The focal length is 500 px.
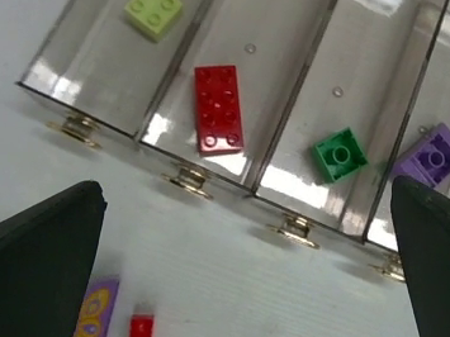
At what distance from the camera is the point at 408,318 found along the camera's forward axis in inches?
15.25

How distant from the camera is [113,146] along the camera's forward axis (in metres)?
0.374

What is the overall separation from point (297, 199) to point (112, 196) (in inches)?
5.41

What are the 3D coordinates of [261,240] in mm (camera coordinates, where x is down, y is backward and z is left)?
(53, -381, -28)

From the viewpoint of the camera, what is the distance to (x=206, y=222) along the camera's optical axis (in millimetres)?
378

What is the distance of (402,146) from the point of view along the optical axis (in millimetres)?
399

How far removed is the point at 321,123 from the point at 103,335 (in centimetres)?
21.7

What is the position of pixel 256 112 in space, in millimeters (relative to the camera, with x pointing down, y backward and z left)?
(-44, -389, -25)

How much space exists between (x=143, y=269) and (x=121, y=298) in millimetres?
25

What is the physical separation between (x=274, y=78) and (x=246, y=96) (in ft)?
0.089

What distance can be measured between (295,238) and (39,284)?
0.250m

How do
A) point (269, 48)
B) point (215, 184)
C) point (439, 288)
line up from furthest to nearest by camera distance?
point (269, 48) > point (215, 184) > point (439, 288)

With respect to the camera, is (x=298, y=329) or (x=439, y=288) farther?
(x=298, y=329)

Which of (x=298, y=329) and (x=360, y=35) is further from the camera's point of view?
(x=360, y=35)

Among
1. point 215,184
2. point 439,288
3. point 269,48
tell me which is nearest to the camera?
point 439,288

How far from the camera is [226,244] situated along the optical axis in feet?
1.240

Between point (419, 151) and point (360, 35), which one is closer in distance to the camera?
point (419, 151)

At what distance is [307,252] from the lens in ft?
1.260

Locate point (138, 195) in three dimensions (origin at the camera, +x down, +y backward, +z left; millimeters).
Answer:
(19, -375, 62)

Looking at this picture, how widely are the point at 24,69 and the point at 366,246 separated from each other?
283 millimetres

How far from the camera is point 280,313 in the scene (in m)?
0.378

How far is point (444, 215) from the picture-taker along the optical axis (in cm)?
10.6

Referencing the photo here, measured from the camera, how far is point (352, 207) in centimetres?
39.0
